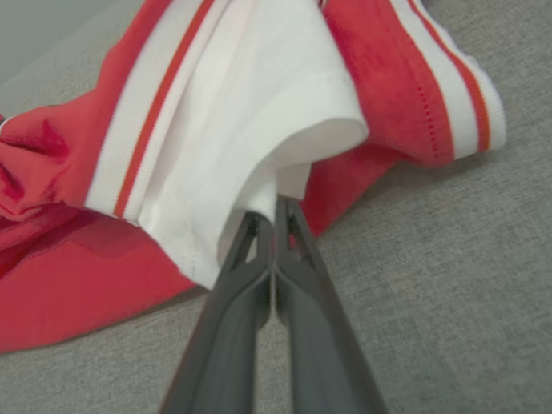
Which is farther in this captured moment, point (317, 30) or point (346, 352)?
point (317, 30)

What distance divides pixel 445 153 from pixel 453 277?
0.036 m

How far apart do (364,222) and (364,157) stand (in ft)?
0.072

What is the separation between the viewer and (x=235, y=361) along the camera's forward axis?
0.065 metres

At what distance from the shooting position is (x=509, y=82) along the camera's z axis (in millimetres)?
129

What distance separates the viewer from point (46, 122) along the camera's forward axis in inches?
6.28

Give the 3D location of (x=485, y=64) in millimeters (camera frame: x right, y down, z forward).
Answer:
(73, -49, 135)

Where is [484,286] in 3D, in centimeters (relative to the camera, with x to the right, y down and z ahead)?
(5.8, 2.2, 11.4)

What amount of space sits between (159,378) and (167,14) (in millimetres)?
129

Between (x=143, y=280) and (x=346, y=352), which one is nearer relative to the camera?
(x=346, y=352)

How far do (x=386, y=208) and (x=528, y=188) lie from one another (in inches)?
1.60

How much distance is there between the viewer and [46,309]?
17.7cm

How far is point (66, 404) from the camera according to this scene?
0.164 meters

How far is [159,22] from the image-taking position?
121mm

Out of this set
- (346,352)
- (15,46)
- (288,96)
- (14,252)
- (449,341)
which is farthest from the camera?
(15,46)

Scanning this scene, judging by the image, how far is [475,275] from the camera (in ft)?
0.379

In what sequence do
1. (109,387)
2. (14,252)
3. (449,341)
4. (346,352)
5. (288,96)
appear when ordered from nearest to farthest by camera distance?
1. (346,352)
2. (288,96)
3. (449,341)
4. (109,387)
5. (14,252)

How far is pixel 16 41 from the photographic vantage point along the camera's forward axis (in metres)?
0.640

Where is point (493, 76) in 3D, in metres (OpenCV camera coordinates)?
(0.074, -0.044, 0.132)

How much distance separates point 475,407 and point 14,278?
0.199 m

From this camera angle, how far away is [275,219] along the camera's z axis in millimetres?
91

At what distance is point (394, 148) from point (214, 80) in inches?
2.32
